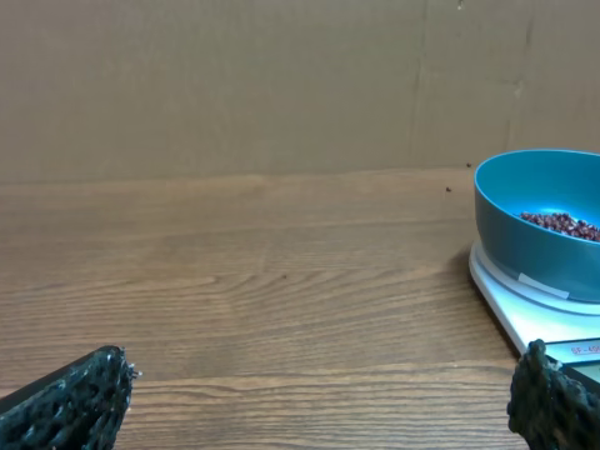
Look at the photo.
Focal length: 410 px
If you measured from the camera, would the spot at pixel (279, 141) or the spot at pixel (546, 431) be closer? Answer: the spot at pixel (546, 431)
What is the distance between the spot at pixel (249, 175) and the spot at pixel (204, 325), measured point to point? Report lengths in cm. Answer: around 30.7 centimetres
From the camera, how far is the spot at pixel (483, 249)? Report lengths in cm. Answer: around 35.3 centimetres
